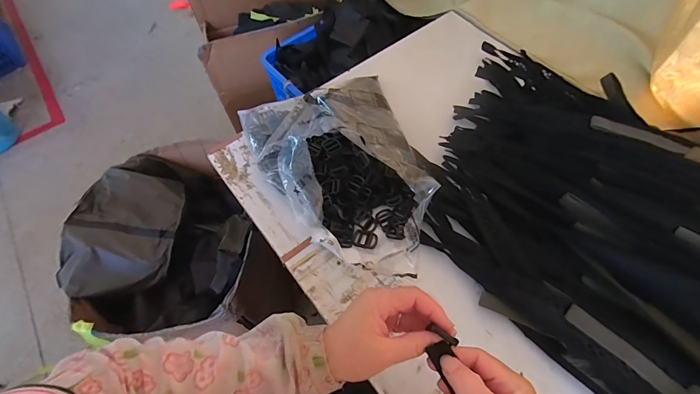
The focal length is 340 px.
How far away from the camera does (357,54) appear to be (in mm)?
947

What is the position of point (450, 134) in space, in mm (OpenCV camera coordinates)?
(169, -105, 576)

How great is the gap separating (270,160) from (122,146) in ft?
4.573

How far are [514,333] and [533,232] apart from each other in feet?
0.443

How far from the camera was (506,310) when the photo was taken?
431 millimetres

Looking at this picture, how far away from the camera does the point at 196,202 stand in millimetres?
1027

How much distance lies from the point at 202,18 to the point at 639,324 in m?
1.550

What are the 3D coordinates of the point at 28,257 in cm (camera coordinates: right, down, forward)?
(-123.4, 23.4, 132.0)

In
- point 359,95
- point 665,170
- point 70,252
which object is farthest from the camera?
point 70,252

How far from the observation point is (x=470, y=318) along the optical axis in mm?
443

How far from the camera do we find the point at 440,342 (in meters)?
0.305

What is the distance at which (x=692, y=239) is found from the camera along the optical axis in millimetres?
401

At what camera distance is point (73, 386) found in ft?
0.875

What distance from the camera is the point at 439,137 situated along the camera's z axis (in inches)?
22.64

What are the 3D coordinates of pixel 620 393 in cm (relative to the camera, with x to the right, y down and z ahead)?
(29.4, 21.4, 37.4)

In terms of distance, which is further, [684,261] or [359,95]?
[359,95]

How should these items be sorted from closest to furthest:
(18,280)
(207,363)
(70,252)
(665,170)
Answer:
(207,363) < (665,170) < (70,252) < (18,280)

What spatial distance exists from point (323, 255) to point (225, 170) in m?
0.241

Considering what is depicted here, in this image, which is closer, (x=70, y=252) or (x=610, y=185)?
(x=610, y=185)

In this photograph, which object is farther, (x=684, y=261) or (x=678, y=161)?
(x=678, y=161)

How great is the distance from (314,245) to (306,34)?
739 mm

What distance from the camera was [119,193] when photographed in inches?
34.39

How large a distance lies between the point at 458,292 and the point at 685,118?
1.614 ft
